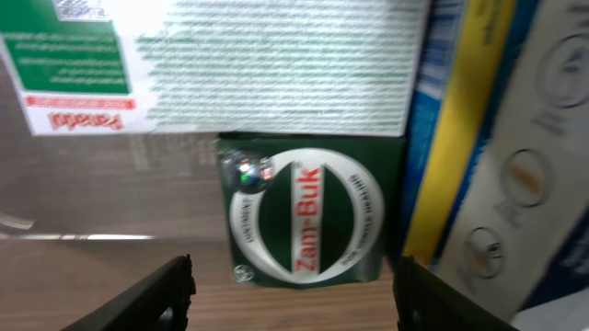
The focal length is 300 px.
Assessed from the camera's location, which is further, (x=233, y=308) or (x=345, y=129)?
(x=233, y=308)

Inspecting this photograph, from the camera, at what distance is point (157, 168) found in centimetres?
13.6

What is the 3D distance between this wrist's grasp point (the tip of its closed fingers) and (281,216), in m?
0.022

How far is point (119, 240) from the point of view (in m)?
0.154

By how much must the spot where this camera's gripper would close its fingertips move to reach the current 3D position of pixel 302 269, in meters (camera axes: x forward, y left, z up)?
(0.026, -0.004, -0.009)

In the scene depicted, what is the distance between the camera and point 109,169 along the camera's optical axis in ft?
0.445

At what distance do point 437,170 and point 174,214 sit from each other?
119mm

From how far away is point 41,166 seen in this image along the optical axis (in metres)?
0.135

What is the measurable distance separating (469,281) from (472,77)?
6.4cm

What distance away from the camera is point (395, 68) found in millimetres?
91

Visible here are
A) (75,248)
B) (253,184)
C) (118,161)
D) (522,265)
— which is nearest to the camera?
(522,265)

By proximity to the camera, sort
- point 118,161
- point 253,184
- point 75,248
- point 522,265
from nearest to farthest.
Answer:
point 522,265 < point 253,184 < point 118,161 < point 75,248

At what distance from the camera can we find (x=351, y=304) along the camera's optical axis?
175mm

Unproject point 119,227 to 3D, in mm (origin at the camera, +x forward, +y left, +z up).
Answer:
(151, 89, -31)

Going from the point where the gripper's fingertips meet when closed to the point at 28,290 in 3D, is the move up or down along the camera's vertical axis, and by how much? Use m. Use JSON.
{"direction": "down", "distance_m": 0.037}

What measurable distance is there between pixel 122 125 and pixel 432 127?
0.099 metres

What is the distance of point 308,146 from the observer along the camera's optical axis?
0.100 meters

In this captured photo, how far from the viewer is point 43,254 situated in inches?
6.20

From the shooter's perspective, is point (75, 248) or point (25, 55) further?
point (75, 248)

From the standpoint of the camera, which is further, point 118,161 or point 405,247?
point 118,161

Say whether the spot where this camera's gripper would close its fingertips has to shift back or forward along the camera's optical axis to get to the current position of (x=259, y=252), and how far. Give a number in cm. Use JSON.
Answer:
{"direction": "forward", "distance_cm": 2.2}

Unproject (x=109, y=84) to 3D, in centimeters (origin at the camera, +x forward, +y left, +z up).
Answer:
(8.9, 5.6, 2.5)

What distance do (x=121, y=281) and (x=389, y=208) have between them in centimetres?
15.2

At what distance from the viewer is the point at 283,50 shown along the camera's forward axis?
0.283 ft

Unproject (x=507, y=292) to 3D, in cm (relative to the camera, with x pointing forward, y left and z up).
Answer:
(8.4, -6.1, -3.6)

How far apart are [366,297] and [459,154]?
0.113m
